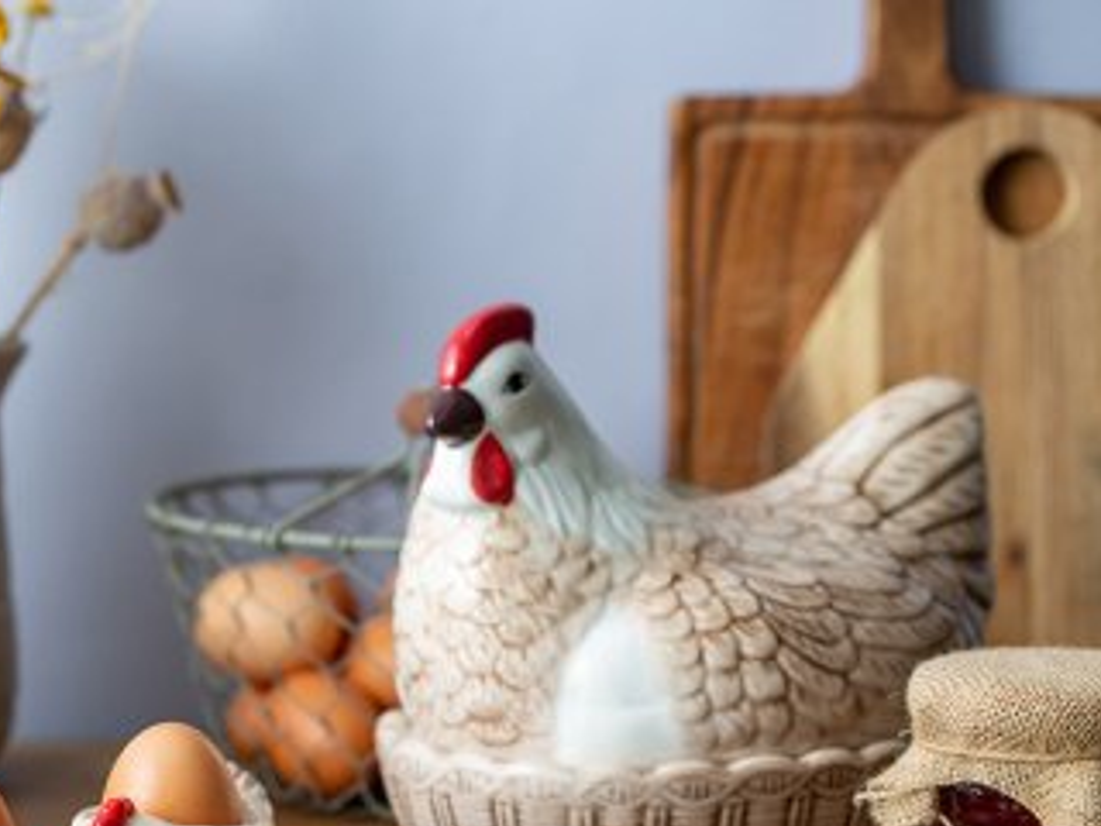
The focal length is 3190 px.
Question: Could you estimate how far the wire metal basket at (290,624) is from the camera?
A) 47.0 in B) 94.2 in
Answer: A)

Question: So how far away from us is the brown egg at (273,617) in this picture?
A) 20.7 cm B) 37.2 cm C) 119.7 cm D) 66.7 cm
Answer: C)

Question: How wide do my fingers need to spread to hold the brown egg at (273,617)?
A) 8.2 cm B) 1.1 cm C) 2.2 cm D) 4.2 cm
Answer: D)

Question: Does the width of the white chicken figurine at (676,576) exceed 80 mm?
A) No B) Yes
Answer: B)

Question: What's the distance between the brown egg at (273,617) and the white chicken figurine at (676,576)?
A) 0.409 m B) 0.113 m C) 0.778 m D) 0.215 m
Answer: D)

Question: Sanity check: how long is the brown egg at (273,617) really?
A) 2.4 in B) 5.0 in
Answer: A)

